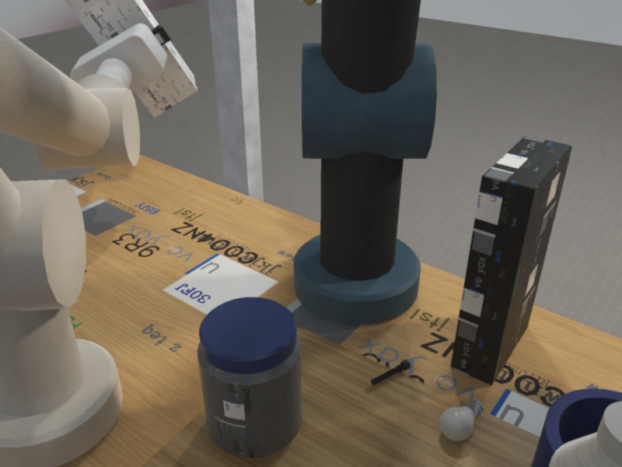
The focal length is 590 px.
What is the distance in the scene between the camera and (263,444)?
41.3 centimetres

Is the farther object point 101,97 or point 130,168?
point 130,168

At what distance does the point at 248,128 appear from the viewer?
1.58 meters

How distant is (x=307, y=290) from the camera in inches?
21.90

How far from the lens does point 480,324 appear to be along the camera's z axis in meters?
0.47

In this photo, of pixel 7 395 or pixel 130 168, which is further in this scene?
pixel 130 168

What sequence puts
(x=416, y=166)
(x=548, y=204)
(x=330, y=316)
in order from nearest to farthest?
1. (x=548, y=204)
2. (x=330, y=316)
3. (x=416, y=166)

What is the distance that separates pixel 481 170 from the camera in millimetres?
2462

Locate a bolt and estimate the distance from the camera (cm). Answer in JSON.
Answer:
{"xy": [391, 372], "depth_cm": 49.0}

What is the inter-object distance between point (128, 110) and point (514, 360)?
458mm

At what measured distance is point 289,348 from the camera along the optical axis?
39.1 centimetres

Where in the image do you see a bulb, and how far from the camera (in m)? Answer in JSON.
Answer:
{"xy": [460, 420], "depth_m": 0.426}

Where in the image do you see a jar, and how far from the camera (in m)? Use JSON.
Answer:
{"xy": [250, 376], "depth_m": 0.382}

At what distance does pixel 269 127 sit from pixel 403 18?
250.9cm

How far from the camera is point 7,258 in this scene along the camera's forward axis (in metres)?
0.34

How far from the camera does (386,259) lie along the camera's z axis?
554mm

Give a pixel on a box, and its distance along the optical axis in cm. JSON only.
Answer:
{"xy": [508, 254], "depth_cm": 42.5}

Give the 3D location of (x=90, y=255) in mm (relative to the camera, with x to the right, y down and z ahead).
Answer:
(-245, 25, 655)

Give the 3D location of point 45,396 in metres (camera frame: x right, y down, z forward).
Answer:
(-0.186, 0.114, 0.413)

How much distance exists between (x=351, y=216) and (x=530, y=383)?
0.672ft

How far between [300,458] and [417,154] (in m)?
0.26
